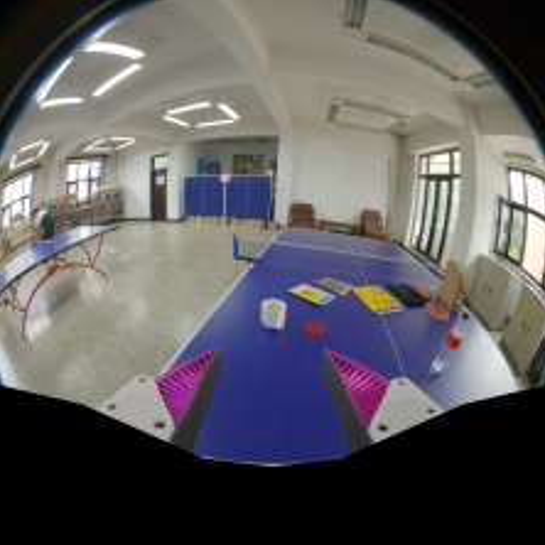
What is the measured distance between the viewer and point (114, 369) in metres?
1.184

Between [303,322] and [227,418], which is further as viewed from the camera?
[303,322]

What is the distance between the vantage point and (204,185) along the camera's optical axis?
6309 mm

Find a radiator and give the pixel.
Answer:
[497, 288]

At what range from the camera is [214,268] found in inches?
129.26

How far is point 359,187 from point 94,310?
685.1 centimetres

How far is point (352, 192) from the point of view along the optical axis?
5.866 m

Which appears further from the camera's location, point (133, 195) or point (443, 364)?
point (133, 195)

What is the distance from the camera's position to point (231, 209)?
21.218 feet

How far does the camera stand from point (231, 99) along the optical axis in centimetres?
387.4

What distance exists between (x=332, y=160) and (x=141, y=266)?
5.717 metres

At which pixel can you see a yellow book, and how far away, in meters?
(379,298), 1.013 meters

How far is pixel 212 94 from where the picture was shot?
3.456 m

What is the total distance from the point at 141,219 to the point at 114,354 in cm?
791.5

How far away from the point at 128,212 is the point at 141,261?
19.154 ft

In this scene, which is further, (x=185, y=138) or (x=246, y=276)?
(x=185, y=138)

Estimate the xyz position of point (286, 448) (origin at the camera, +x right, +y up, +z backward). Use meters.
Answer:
(0.029, -0.386, -0.349)

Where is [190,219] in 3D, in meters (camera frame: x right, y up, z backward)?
(-2.851, 1.830, -6.922)

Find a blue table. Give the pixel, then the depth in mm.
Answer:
(268,367), 600 mm

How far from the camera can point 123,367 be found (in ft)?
4.070

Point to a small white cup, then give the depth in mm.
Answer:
[273, 313], 740 mm
